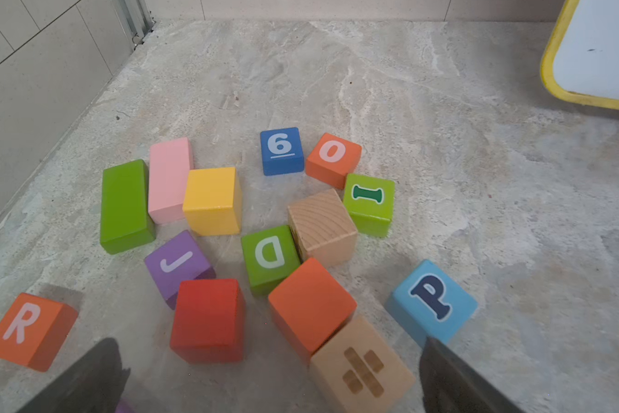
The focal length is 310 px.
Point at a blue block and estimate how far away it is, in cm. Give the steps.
Pixel: (428, 305)
Endpoints: (406, 331), (453, 280)
Apparent size = √((453 − 406)² + (331 − 280)²) = 69 px
Physical size ≈ 3.2 cm
Distance from the camera = focal length × physical size ÷ apparent size = 310 × 3.2 ÷ 69 = 14.4 cm
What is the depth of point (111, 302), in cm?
17.7
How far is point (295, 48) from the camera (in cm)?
33.0
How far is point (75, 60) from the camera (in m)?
0.334
